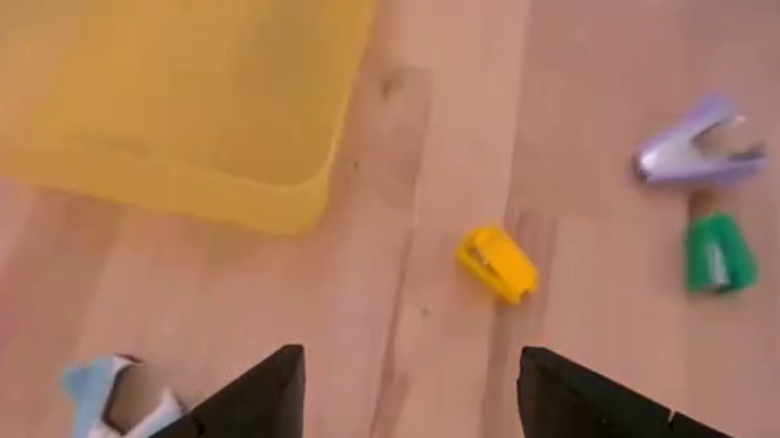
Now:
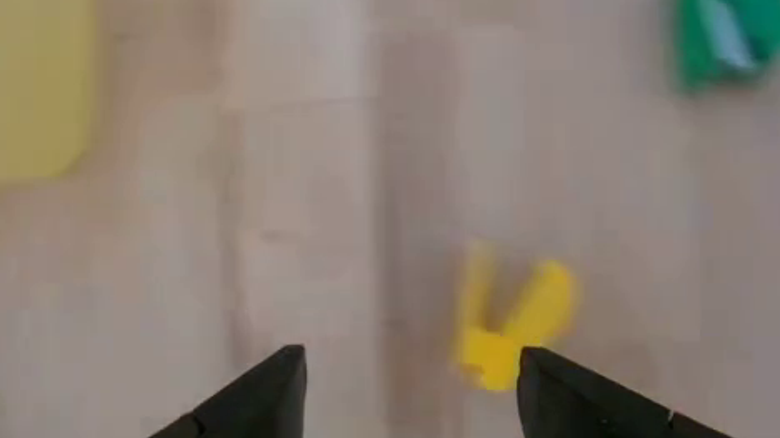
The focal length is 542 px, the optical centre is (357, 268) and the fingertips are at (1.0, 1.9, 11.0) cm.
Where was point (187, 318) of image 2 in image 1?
[356, 349]
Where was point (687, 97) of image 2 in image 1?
[686, 298]
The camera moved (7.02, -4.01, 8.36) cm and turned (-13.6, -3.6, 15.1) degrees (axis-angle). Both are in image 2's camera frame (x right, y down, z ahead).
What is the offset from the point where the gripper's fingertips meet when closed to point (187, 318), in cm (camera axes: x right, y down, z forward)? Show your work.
In image 1: (356, 349)
Lens distortion: small
With the camera's turn undone = (356, 349) rotated by (13.6, 3.6, -15.1) degrees = (394, 214)
Shift in x = 394 - 187 = 207 px
Pixels from centre = 394 - 357 = 37 px
Depth = (focal length · move right - pixels from centre · move ahead) / shift = (542 · 7.02 - 37 · 8.36) / 207 = (3804.84 - 309.32) / 207 = 3495.52 / 207 = 16.9 cm
Right of the camera = (x - centre x) · depth / focal length = (187 - 357) · 16.9 / 542 = -5.3 cm
Down from the camera = (y - centre y) · depth / focal length = (318 - 268) · 16.9 / 542 = 1.6 cm
Offset = (right, down, depth) - fingertips = (-5.3, 1.6, 16.9) - (1.0, 1.9, 11.0) = (-6.3, -0.3, 5.9) cm
Would closing now pinch that exact spot? no
